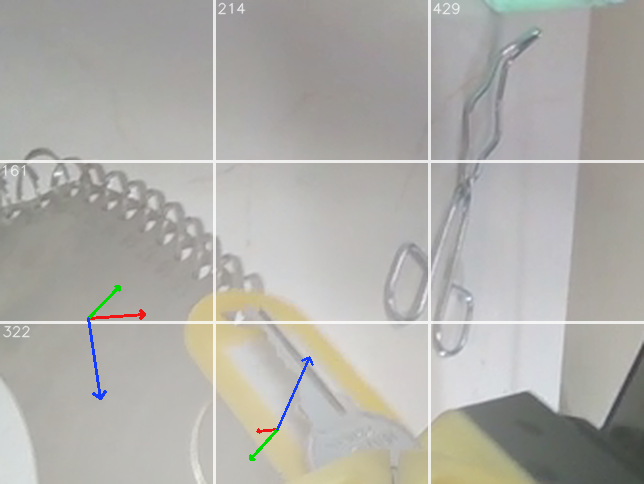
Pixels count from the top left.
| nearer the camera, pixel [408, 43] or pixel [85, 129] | pixel [85, 129] |
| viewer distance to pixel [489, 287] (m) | 0.539 |
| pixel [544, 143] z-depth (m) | 0.606 |
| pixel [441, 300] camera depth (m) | 0.478 |
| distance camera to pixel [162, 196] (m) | 0.280 |
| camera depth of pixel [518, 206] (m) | 0.571 |
